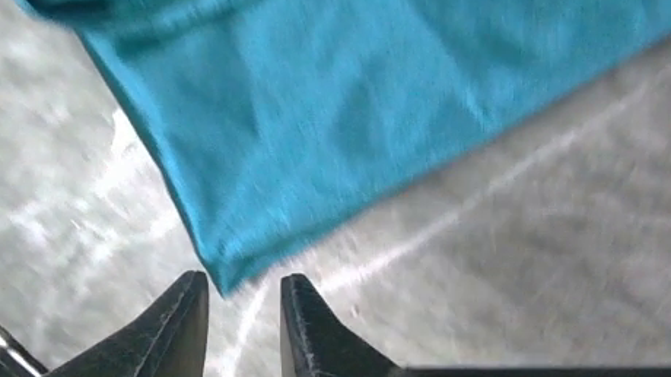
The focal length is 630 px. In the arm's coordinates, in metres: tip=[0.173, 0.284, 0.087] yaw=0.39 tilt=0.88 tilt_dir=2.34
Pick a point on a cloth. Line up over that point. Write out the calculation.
Cloth: at (331, 10)
Spot straight below the gripper: (344, 246)
Gap right in the picture ≈ -0.003 m
Gap up in the picture ≈ 0.079 m
Picture right, in the arm's axes = (cos(yaw), sin(yaw)) = (cos(0.39), sin(0.39)) = (0.925, 0.380)
Picture up, in the arm's axes = (-sin(yaw), cos(yaw)) = (-0.380, 0.925)
Move = gap right × picture right + gap up × picture up = -0.003 × (0.925, 0.380) + 0.079 × (-0.380, 0.925) = (-0.033, 0.072) m
Goal = tip + move = (0.173, 0.284) + (-0.033, 0.072) = (0.140, 0.356) m
Length of the move = √((-0.033)² + 0.072²) = 0.079 m
Lined up to begin with (within 0.02 m)? 0.079 ≥ 0.02, so no
